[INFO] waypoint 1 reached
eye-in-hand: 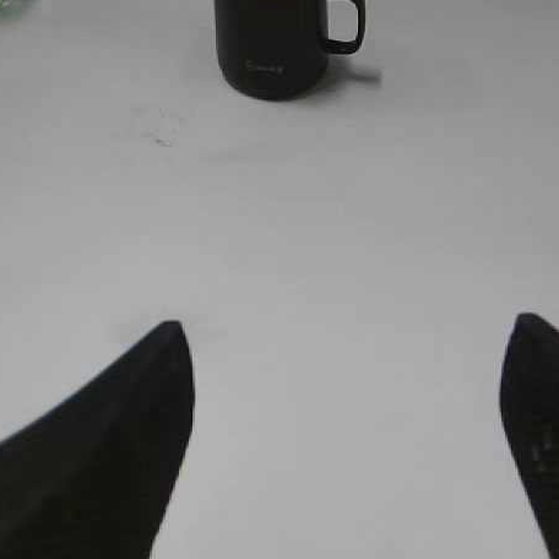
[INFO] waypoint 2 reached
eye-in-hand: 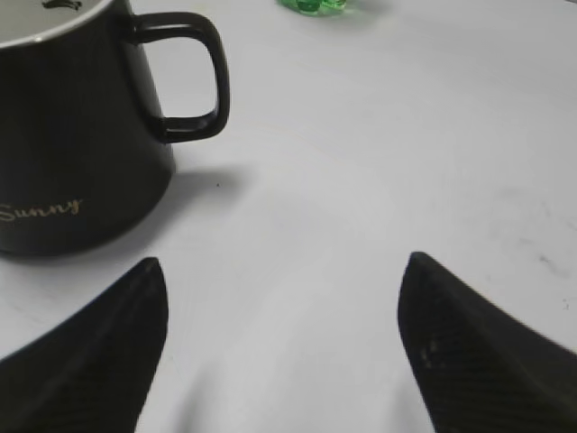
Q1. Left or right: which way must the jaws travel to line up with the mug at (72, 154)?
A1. left

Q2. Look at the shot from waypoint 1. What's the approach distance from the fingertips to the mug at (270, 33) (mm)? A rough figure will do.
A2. roughly 357 mm

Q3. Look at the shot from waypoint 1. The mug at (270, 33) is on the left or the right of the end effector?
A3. left

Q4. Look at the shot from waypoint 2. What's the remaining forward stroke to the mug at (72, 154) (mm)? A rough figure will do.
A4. roughly 45 mm

